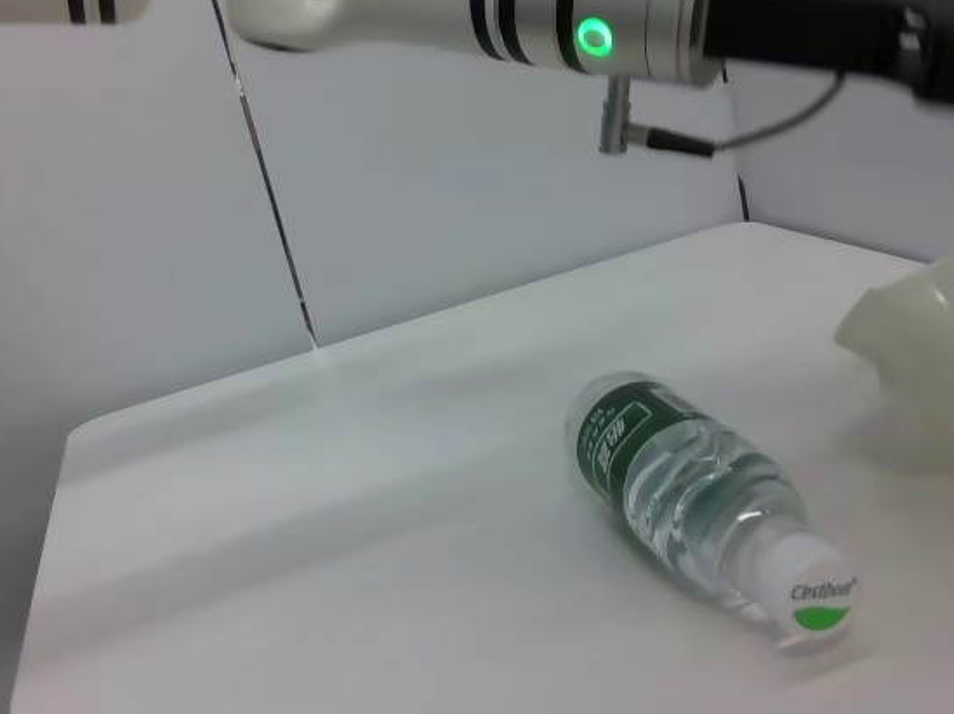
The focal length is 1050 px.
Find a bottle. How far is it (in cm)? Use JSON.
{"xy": [695, 495], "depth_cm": 39.6}
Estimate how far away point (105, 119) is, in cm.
77.5
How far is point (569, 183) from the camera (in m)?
0.887
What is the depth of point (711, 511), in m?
0.388
